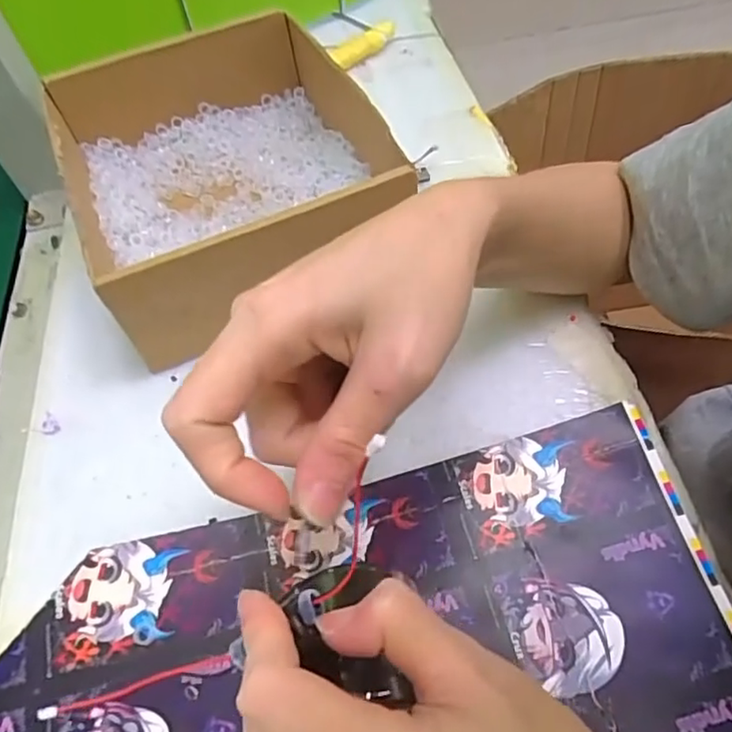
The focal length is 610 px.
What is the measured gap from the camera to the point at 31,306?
0.399 metres

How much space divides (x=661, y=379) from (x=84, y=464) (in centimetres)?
56.4

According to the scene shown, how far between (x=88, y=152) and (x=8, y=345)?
0.493 ft

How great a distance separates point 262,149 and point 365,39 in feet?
0.478

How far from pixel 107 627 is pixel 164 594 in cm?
2.5

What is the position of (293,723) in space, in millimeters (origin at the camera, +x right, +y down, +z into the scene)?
(-18, 89, 149)

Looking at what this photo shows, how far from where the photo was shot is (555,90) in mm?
843

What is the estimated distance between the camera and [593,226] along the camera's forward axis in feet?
0.993

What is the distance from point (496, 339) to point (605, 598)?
0.461 ft

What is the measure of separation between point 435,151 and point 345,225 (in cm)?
13.9

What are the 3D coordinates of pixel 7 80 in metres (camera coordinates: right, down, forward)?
(-0.222, -0.177, 0.396)

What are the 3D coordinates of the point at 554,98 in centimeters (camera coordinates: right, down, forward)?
(26.2, -37.1, 85.4)

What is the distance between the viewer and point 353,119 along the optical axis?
1.265ft

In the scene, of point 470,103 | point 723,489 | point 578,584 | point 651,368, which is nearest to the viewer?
point 578,584

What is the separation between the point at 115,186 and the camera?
419mm

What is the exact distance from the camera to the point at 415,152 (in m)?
0.428

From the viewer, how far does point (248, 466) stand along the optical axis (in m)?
0.171

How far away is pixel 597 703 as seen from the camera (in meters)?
0.228

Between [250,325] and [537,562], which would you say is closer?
[250,325]

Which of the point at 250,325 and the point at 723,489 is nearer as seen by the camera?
the point at 250,325

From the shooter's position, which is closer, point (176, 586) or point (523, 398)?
point (176, 586)

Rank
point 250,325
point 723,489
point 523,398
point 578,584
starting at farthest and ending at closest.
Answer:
point 723,489 > point 523,398 > point 578,584 > point 250,325

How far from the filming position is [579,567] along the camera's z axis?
0.254 metres
